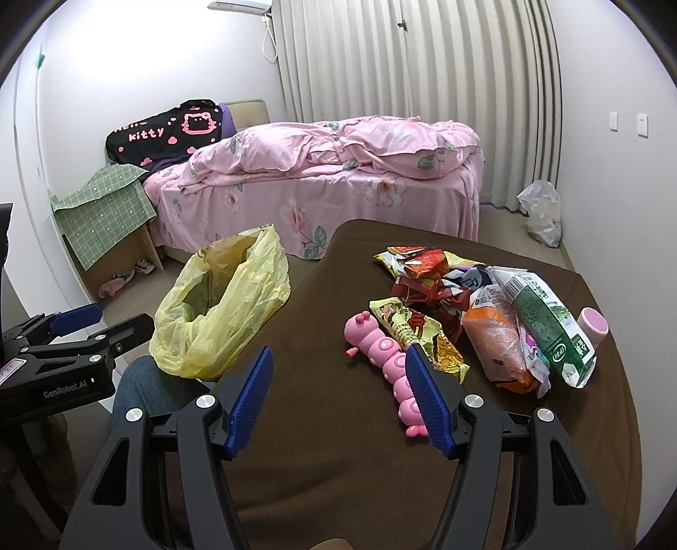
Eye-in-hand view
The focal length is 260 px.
the depth at the spot at pixel column 416, row 216?
A) 58 cm B) 8 cm C) 30 cm D) 16 cm
Answer: A)
Which is the closer of the two, the spot at pixel column 334, row 93 or the spot at pixel column 231, row 412?
A) the spot at pixel column 334, row 93 B) the spot at pixel column 231, row 412
Answer: B)
how far behind the spot at pixel column 337, row 407, depth-wise, is the spot at pixel column 345, row 240?
A) 12 cm B) 49 cm C) 98 cm D) 25 cm
Answer: D)
how far away is the spot at pixel column 155, row 287 from the camera in this shot
A) 138 cm B) 77 cm C) 24 cm D) 43 cm
Answer: A)
Give me the range from the camera to the spot at pixel column 157, row 234.
A) 264 cm B) 144 cm
Answer: B)
The spot at pixel column 345, row 240 and the spot at pixel column 157, row 234: distance?
A) 337 cm B) 76 cm C) 160 cm D) 36 cm
Answer: C)
